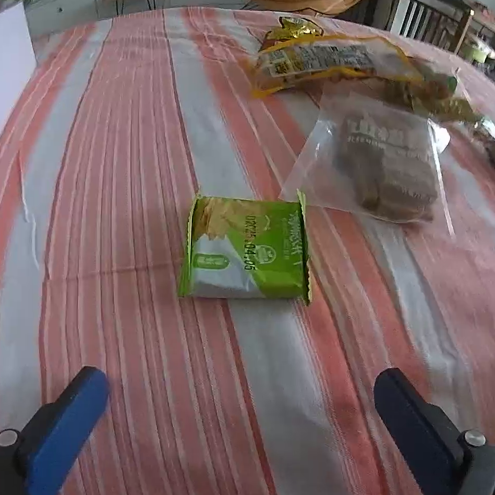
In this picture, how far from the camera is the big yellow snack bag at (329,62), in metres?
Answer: 0.205
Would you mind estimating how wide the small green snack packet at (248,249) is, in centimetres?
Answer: 5.2
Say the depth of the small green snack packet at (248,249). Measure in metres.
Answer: 0.131
